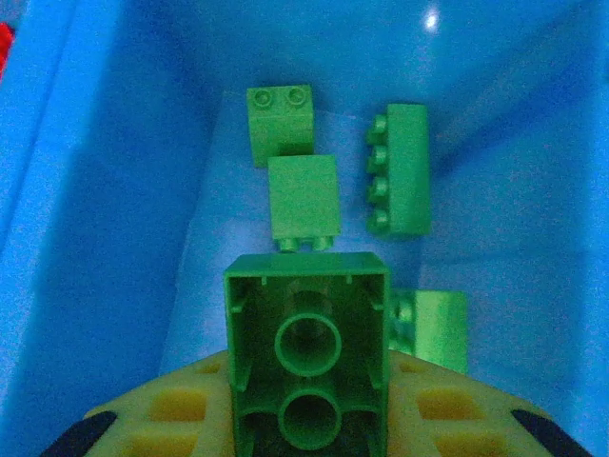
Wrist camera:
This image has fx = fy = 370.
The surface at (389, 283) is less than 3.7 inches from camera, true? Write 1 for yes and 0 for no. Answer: 1
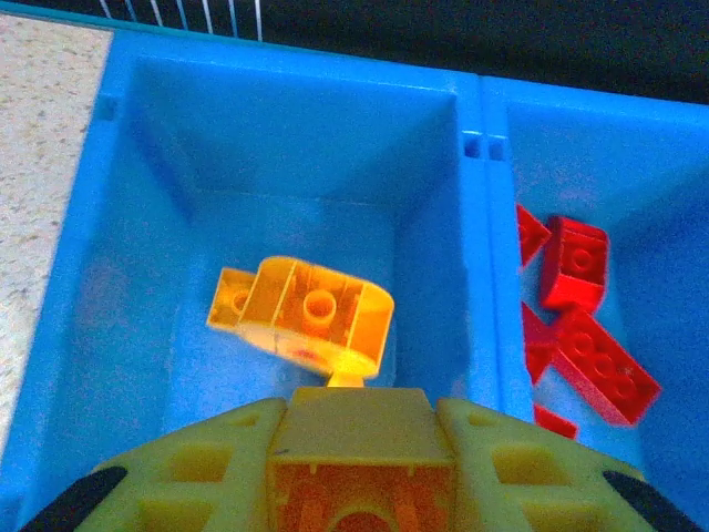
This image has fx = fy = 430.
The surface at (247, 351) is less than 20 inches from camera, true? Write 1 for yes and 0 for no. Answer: 1
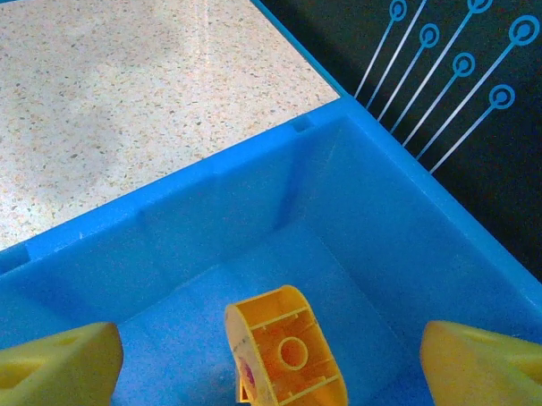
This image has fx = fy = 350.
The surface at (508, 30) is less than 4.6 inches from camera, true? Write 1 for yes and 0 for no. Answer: 0
